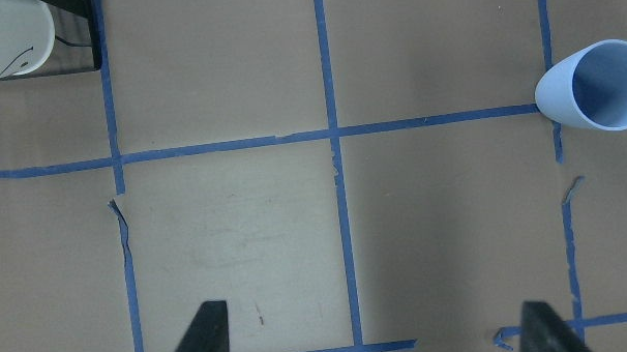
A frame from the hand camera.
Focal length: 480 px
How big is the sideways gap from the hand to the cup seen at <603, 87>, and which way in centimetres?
Right: 25.9 centimeters.

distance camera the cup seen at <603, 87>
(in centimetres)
~48.7 centimeters.

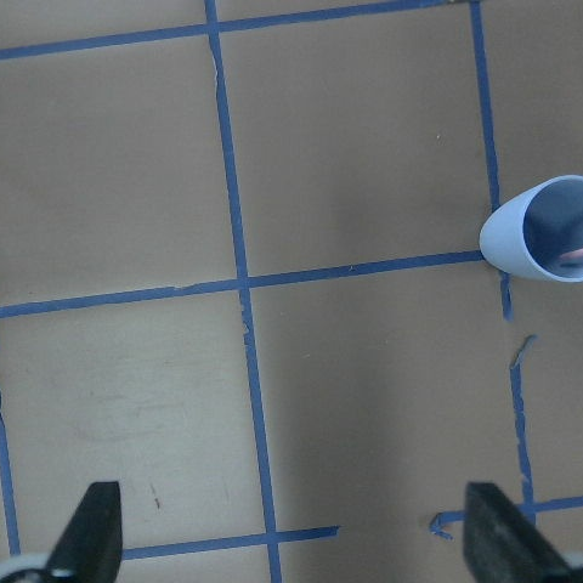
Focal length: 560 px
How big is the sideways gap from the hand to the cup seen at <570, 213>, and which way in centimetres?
Right: 25.4 centimeters.

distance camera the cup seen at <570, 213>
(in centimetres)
~46.5 centimeters.

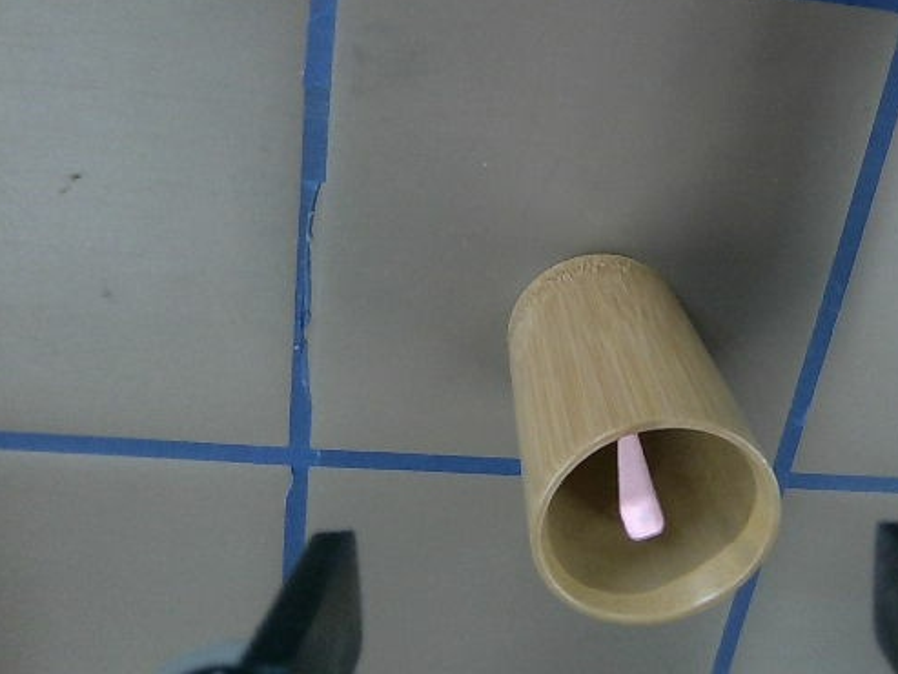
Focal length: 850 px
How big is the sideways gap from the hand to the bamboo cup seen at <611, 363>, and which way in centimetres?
Right: 0.9 centimeters.

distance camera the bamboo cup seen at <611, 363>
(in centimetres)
~29.0 centimeters.

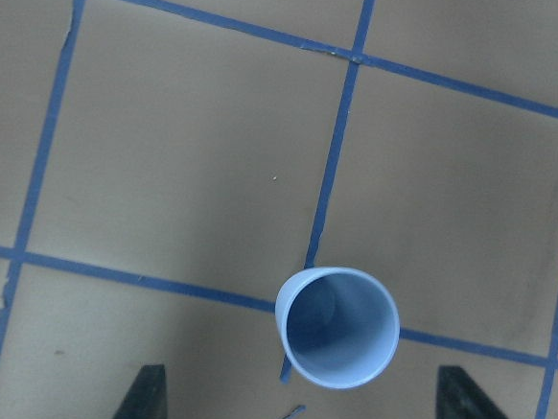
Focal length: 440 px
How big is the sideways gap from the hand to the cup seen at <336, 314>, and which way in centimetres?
Right: 5.0 centimeters.

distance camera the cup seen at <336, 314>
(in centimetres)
~39.1 centimeters.

